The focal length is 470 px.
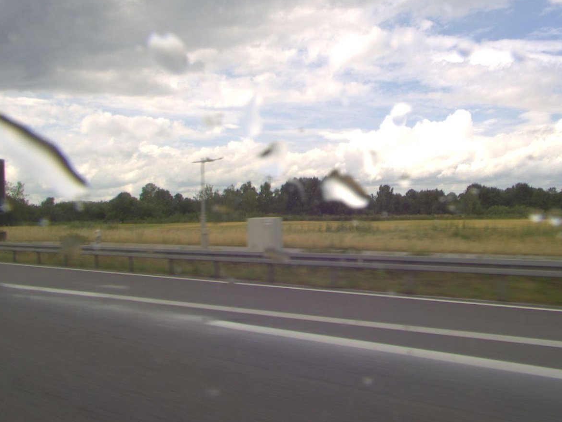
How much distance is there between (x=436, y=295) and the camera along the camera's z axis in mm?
10161

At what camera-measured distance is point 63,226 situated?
218 feet

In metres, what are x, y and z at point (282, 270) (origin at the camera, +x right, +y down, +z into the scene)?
(0.09, 1.85, 15.32)

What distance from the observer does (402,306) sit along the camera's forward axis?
8.43 metres

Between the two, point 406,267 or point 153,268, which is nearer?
point 406,267

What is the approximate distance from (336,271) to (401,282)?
170 centimetres

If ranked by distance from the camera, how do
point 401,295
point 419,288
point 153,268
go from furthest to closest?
point 153,268 > point 419,288 > point 401,295

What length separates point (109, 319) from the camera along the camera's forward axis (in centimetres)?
781

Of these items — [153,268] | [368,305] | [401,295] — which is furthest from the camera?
[153,268]

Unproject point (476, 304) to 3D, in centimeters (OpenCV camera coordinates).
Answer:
(365, 167, 849)

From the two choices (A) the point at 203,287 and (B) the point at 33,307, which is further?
(A) the point at 203,287

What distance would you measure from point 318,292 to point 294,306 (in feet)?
6.02

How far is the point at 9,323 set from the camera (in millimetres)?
7685

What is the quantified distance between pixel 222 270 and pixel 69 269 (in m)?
5.52

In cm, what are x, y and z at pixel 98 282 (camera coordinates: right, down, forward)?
(-471, 179, 1284)

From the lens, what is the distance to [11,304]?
960cm

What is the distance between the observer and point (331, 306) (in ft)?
28.3

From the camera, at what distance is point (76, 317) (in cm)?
808

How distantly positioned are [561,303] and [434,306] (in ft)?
8.63

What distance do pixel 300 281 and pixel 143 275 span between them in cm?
492

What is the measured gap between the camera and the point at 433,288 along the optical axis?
11694mm

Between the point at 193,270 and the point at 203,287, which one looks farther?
the point at 193,270

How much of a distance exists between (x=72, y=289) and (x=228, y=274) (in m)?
4.30
